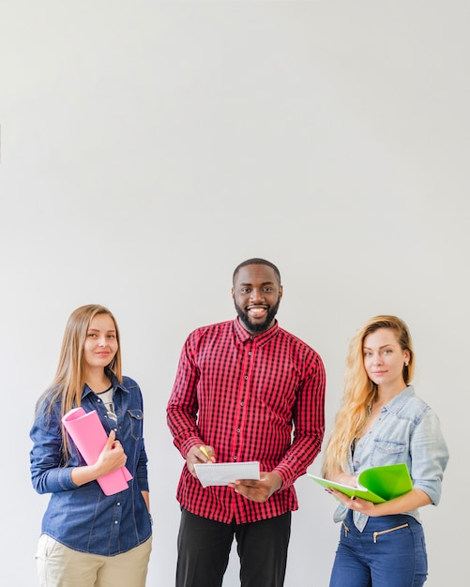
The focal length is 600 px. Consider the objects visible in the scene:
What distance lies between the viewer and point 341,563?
225 centimetres

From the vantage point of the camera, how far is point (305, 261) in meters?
3.08

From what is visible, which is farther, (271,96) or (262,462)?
(271,96)

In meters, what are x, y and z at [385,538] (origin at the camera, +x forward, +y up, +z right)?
(2.12, -0.87, 0.53)

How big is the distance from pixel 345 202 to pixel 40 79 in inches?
70.5

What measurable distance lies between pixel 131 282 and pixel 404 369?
4.90 feet

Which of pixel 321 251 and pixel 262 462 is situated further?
pixel 321 251

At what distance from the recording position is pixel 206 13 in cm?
319

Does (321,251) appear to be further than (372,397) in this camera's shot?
Yes

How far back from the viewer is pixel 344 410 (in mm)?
2406

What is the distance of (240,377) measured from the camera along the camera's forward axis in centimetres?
249

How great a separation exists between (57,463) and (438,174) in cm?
227

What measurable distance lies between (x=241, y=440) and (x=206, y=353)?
0.39 meters

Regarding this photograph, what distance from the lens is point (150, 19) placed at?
3.22 meters

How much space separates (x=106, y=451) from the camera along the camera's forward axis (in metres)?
2.20

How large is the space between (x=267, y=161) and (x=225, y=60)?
0.59 metres

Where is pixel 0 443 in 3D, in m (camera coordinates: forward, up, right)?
(3.19, -0.80, -1.25)

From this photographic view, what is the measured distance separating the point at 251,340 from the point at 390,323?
0.58m

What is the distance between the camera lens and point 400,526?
2121 mm

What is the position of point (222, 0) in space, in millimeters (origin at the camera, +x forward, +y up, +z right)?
(3188, 1561, -65)

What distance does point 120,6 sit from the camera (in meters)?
3.25
